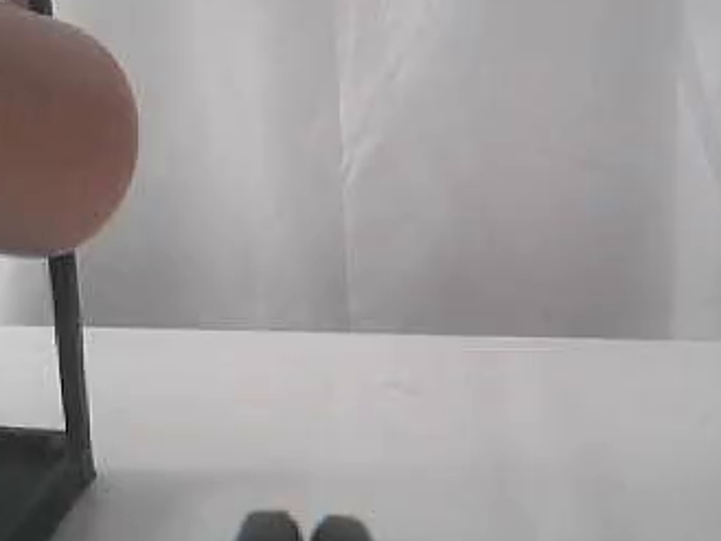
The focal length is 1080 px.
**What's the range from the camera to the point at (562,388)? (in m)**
0.672

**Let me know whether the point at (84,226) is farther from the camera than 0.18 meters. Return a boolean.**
true

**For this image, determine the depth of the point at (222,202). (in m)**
0.829

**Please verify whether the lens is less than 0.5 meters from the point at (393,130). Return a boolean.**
false

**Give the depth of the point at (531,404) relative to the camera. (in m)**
0.652

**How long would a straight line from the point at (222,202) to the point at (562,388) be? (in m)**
0.306

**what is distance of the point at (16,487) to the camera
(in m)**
0.533

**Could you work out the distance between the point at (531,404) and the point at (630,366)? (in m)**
0.088

